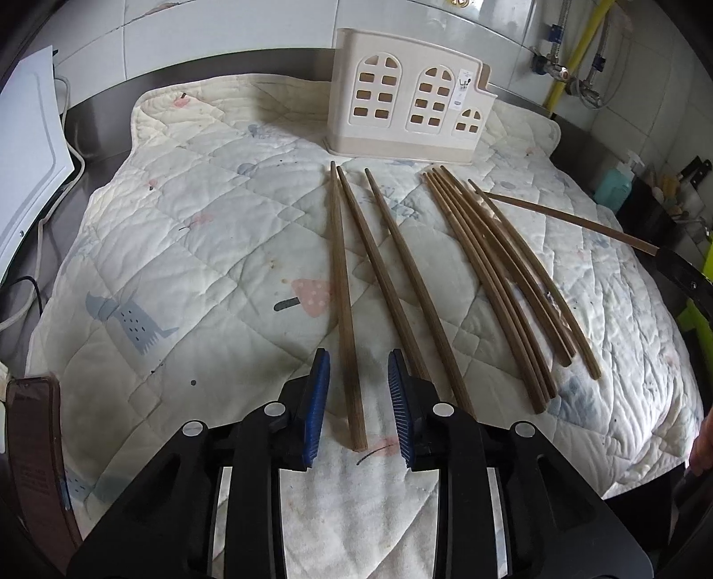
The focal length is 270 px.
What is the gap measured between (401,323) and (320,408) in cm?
7.8

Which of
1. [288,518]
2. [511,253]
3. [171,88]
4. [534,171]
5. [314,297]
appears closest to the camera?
[288,518]

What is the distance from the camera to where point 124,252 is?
0.153 m

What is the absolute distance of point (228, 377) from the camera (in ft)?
0.390

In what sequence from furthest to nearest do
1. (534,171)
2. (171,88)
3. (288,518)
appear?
(534,171) → (171,88) → (288,518)

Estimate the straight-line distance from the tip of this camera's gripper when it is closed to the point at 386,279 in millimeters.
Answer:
57

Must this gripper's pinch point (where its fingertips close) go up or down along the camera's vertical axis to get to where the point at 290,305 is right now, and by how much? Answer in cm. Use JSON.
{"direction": "up", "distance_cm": 2.5}

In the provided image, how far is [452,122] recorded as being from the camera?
26.0 centimetres

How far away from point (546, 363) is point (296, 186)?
237mm

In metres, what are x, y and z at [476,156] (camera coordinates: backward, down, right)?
(-0.350, -0.197, 0.175)

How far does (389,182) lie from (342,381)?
0.191 meters

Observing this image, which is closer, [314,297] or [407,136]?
[314,297]

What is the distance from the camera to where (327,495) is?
9.3 centimetres

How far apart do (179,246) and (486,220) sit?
25.7 centimetres

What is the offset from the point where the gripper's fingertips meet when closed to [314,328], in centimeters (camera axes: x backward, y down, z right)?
(-1.4, -1.3, -2.4)

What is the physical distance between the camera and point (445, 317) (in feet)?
0.536

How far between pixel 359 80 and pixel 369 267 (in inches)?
7.39

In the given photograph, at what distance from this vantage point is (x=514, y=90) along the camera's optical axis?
364 mm

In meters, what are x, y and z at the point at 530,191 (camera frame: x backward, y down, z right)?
(-0.309, -0.132, 0.235)

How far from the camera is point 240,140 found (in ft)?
0.902

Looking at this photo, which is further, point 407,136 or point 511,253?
point 407,136

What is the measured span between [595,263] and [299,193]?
334 millimetres

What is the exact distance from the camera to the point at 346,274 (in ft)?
0.550

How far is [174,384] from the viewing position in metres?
0.110

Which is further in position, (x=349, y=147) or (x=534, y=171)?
(x=534, y=171)

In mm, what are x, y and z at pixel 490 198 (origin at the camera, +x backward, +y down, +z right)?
(-268, -99, 146)

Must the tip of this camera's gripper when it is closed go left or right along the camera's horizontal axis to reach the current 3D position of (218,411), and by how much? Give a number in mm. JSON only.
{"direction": "left", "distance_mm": 66}
